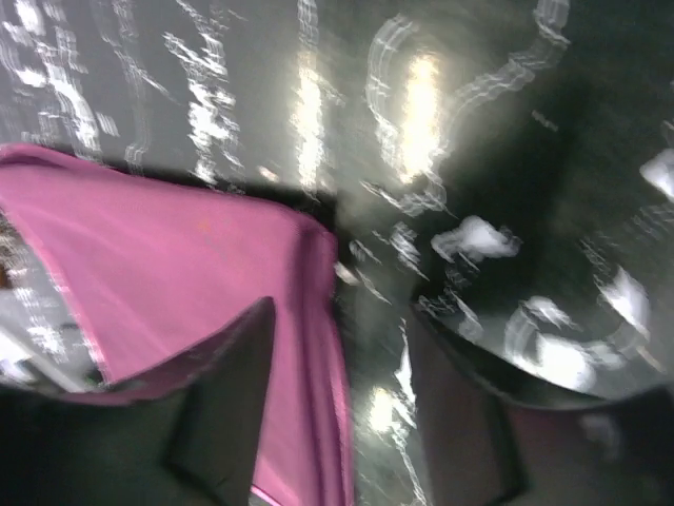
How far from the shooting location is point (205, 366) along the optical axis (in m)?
0.086

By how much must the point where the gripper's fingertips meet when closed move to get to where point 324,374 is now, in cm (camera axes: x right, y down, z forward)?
(-0.6, 3.5, 4.2)

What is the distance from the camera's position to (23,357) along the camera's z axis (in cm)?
51.1

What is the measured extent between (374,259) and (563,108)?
76 millimetres

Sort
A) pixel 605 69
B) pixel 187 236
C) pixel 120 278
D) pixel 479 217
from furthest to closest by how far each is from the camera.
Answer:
pixel 120 278 → pixel 187 236 → pixel 479 217 → pixel 605 69

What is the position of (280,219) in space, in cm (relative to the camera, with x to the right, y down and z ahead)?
(-2.3, -1.4, 15.5)

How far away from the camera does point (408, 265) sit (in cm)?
14.4

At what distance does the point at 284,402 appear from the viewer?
217 mm

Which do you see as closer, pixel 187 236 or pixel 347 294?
pixel 347 294

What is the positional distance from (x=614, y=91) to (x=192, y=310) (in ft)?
0.662

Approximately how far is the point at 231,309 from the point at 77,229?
11.8 centimetres

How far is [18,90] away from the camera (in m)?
0.230

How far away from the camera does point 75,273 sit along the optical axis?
0.276 m

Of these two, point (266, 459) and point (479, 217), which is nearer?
point (479, 217)

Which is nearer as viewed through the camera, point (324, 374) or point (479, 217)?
point (479, 217)

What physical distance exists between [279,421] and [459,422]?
0.581ft

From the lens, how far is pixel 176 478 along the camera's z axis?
0.063m

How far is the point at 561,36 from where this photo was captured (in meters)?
0.093

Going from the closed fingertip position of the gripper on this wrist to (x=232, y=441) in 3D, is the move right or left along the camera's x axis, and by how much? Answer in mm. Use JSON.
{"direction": "left", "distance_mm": 21}

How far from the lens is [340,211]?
14.9 centimetres

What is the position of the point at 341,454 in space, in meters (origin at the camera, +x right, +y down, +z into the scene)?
(0.000, 0.105, 0.219)

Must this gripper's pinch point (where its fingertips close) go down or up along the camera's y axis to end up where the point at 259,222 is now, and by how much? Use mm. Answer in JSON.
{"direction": "up", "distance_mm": 33}

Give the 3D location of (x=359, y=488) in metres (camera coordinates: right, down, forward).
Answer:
(0.010, 0.129, 0.229)

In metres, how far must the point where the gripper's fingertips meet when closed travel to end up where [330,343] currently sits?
0.036

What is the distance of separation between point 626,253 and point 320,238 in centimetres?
9.5

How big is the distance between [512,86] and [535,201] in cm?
3.1

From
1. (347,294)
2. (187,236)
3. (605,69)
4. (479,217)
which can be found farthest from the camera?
(187,236)
